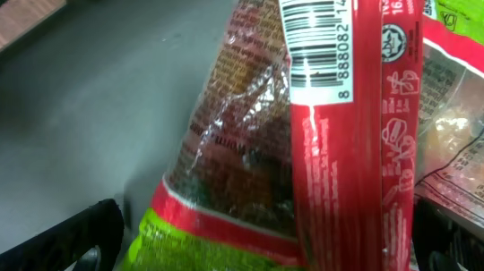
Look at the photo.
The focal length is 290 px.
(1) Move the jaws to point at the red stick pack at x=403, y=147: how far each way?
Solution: right by 3 centimetres, then up by 3 centimetres
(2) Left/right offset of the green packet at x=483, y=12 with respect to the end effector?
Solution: right by 7 centimetres
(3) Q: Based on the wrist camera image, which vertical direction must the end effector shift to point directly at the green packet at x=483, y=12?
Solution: up
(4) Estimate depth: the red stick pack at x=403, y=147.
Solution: 7 centimetres
